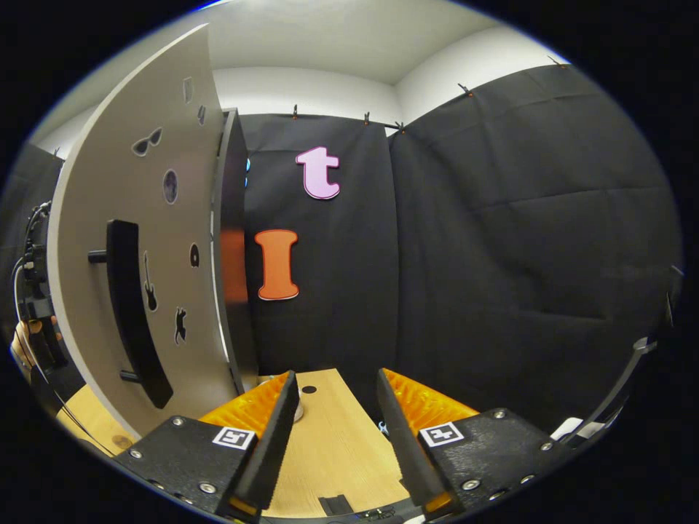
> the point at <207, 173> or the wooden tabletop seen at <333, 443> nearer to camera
the point at <207, 173>
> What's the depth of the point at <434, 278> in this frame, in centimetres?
93.6 centimetres
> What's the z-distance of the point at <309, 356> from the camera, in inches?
38.7 inches
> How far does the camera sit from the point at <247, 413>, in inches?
3.3 inches
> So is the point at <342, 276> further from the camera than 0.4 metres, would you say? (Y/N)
Y
